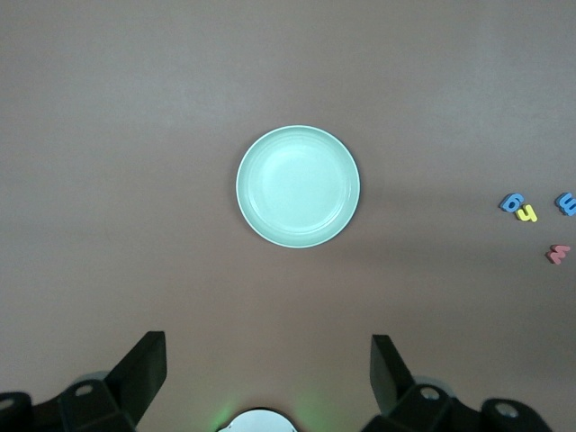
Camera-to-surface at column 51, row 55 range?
21.6 inches

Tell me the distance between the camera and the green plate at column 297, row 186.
23.0 inches

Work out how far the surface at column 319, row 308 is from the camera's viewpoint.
25.1 inches

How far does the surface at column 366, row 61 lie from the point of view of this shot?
21.4 inches

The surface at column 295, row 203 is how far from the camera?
23.3 inches

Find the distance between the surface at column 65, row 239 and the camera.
24.2 inches

